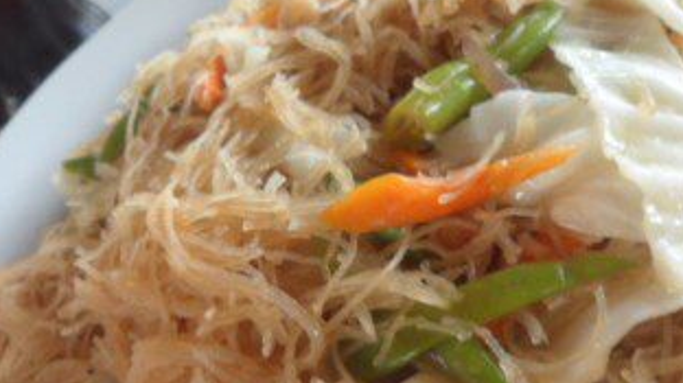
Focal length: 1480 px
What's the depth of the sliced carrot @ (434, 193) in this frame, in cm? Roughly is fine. Looks like 29 centimeters.
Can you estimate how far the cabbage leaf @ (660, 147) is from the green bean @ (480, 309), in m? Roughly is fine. Approximately 0.05 meters.
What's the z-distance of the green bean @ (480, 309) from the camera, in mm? Its depth is about 280 millimeters.
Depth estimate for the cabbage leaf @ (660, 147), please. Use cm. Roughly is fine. 29 centimeters or so.
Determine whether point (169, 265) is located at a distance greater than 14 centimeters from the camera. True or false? true
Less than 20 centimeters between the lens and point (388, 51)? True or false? false
